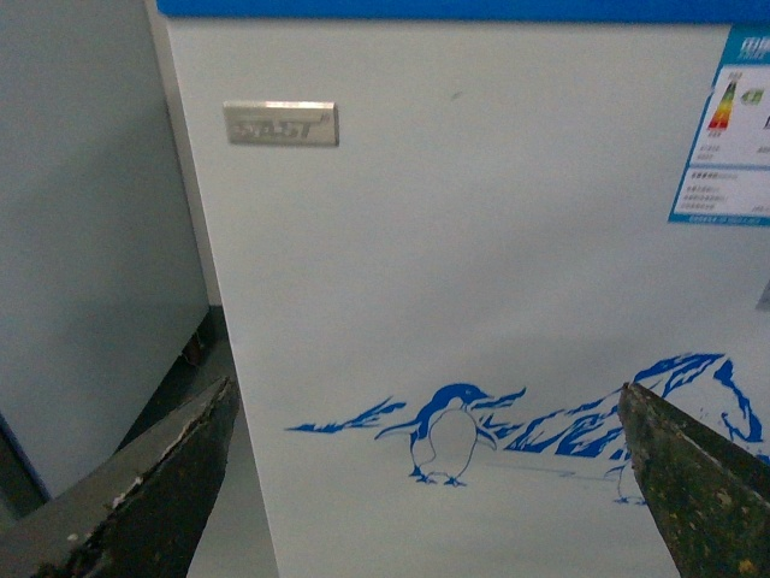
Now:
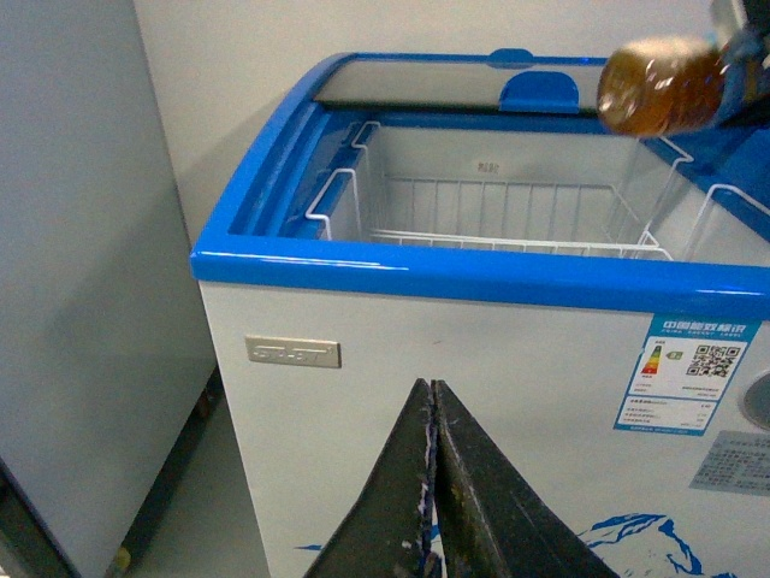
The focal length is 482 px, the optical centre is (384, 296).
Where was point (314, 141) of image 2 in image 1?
hidden
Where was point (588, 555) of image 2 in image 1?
on the gripper
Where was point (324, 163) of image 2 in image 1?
hidden
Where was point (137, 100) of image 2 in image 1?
[149, 102]
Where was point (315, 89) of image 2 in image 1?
hidden
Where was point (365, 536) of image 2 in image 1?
on the gripper
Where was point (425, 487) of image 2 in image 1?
on the gripper
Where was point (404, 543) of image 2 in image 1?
on the gripper
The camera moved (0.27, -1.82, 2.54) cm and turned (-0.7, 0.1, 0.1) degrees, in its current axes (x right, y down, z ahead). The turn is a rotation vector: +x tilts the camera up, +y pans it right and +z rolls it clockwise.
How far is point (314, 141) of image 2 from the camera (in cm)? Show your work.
In image 1: hidden, so can't triangulate
Depth by eye ≈ 47.6 cm
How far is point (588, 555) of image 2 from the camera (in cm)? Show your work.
In image 1: it moves with the camera, so can't triangulate
Depth by eye ≈ 6.0 cm
